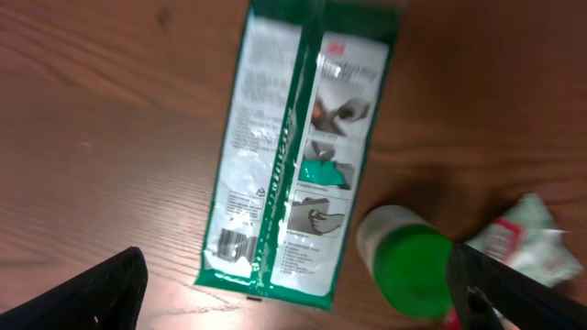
**The green lid located at (x=413, y=253), left of the hand or right of it?**
Right

**What is the current distance between the fingertips and the package located at (x=316, y=46)?**
21.8 cm

**how far is the barcode located at (x=237, y=246) in front of gripper along the direction its pointing**
15.5 cm

**I want to know how far the green lid located at (x=413, y=253) is from the camera.**
21.5 cm

**How far should you strafe to line up with the barcode located at (x=237, y=246)?**
5.3 cm left

